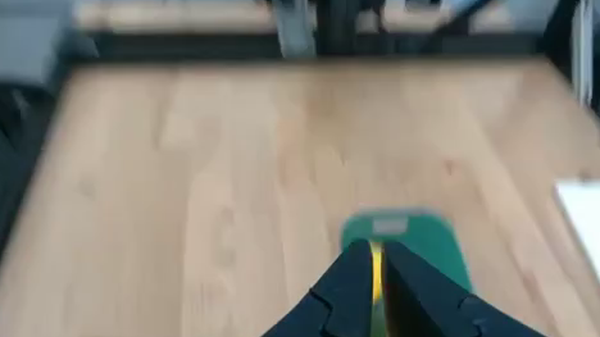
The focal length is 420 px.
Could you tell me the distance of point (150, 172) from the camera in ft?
1.588

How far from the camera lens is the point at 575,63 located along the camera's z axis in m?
0.612

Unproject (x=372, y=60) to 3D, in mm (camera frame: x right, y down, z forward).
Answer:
(115, -168, 650)

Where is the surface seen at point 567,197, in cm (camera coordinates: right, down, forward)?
(31.4, 3.4, 45.5)

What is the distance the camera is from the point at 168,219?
17.30 inches

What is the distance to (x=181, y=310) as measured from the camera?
37.1 cm

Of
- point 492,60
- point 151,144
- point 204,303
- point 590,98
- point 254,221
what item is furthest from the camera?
point 492,60

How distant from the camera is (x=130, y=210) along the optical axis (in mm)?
447

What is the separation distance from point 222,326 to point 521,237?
321 millimetres

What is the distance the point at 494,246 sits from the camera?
419 mm

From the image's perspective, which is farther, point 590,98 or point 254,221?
point 590,98

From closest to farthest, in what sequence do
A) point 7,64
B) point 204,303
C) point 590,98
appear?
1. point 204,303
2. point 590,98
3. point 7,64

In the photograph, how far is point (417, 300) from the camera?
0.071 m

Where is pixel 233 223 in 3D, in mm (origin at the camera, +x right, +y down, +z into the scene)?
(-67, 57, 437)

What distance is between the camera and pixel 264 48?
635 mm

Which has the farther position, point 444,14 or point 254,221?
point 444,14

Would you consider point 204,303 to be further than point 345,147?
No

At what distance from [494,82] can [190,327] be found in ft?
1.794

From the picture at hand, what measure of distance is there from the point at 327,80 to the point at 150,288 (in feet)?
1.223

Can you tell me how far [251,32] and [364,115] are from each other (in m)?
0.237

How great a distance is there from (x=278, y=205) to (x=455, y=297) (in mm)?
387

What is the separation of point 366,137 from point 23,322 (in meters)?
0.396

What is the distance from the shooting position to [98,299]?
0.379 metres
